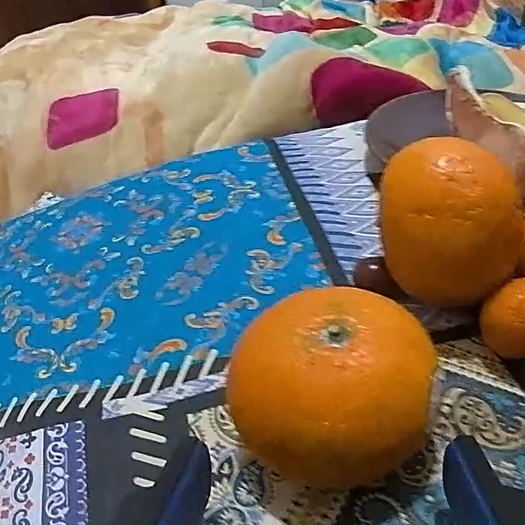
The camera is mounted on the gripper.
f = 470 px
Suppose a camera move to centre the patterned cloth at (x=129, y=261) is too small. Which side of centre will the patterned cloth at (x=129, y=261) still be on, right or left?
left
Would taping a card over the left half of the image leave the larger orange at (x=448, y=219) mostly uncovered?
yes
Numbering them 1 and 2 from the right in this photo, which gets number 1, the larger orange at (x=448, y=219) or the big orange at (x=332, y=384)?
the larger orange
